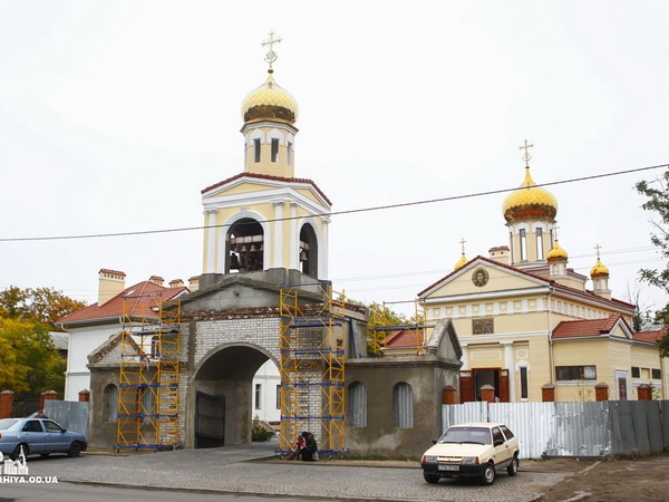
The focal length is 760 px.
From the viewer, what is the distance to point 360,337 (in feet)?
88.1

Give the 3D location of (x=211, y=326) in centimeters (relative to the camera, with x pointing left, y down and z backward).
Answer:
(431, 264, -2648)

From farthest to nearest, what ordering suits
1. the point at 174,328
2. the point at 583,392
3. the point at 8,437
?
the point at 583,392 → the point at 174,328 → the point at 8,437

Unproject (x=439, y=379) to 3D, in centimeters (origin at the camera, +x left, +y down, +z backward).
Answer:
(-332, 406, -2386)

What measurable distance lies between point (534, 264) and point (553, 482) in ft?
107

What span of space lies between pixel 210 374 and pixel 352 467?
8057 millimetres

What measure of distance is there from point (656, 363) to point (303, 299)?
26.4m

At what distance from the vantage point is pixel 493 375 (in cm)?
4145

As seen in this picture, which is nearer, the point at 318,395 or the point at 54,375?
the point at 318,395

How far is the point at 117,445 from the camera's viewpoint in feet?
88.3

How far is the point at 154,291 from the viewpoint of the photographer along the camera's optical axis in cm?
4620

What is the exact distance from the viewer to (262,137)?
94.0ft

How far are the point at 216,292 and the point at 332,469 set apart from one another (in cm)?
833

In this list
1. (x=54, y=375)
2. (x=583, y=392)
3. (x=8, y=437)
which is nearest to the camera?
(x=8, y=437)

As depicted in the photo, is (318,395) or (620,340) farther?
(620,340)

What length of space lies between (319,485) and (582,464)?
335 inches

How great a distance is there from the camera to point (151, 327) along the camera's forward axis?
27.8 meters

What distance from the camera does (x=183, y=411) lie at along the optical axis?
2654cm

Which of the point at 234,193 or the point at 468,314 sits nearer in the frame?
the point at 234,193

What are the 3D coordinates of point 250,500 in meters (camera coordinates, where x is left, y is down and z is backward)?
(1.68, 4.98, -15.10)

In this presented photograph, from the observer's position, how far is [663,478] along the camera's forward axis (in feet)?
58.7

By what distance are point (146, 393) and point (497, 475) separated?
13811 mm

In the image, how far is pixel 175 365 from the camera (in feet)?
87.7
